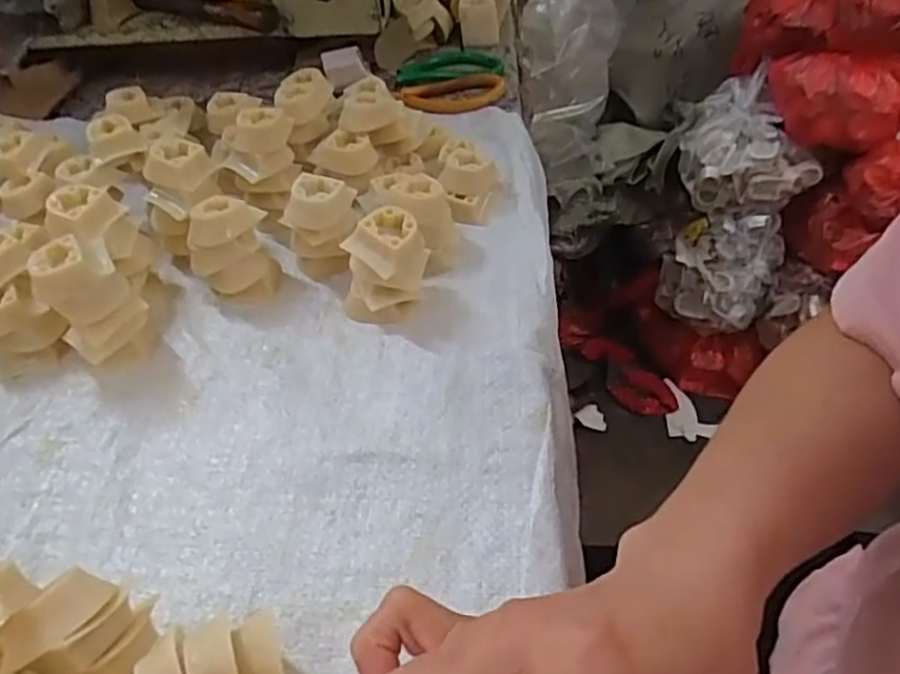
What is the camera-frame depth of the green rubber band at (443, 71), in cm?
68.3
